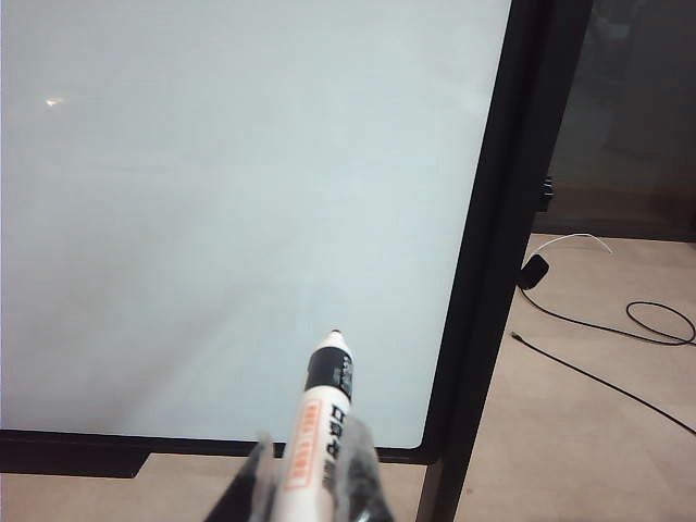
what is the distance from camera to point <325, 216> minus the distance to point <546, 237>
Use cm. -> -213.1 cm.
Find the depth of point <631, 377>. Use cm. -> 153.5 cm.
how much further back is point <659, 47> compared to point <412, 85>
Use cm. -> 177.1 cm.
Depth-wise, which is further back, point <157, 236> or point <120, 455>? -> Point <120, 455>.
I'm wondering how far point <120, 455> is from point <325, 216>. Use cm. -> 24.3 cm.
